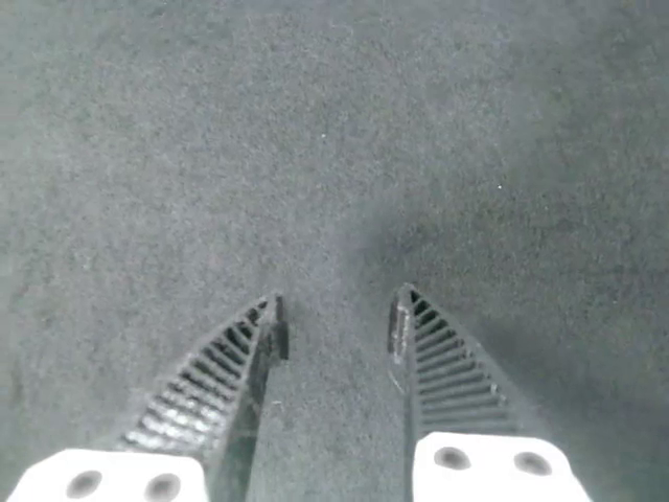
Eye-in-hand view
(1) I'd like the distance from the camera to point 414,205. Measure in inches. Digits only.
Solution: 6.4
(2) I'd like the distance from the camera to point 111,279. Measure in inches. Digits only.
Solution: 7.0
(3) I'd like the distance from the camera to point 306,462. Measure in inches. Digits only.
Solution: 6.2
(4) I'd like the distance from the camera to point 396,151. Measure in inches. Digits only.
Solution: 6.6
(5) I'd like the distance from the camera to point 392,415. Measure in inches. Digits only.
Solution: 6.2
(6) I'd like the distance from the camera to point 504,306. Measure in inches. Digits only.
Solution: 6.1
